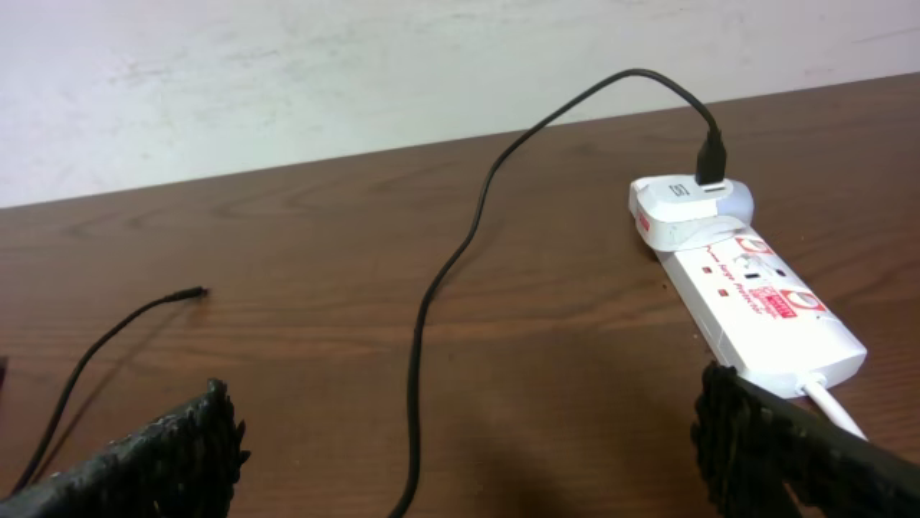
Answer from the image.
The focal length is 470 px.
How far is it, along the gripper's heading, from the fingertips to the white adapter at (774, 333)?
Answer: 13.7 centimetres
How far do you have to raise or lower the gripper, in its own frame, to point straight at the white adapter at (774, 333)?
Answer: 6.9 centimetres down
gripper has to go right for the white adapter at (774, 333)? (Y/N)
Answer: Y
